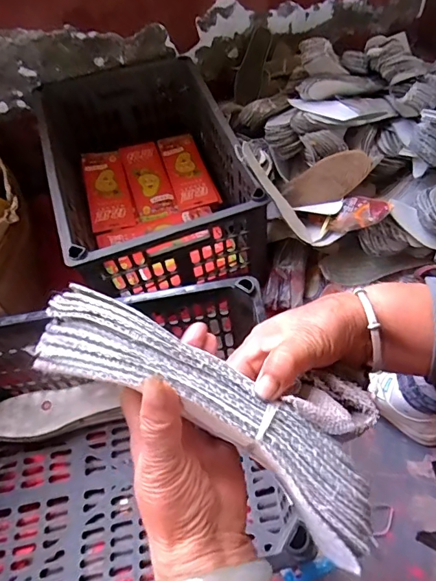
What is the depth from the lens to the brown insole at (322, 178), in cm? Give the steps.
Edge pixels: (292, 207), (369, 156)
Actual span parallel to the image plane ~ 17.9 cm
Span in pixels = sqrt((369 - 292)**2 + (207 - 156)**2) = 92 px
Focal length ~ 430 px
Depth = focal length * actual span / span in pixels = 430 * 17.9 / 92 = 83.7 cm
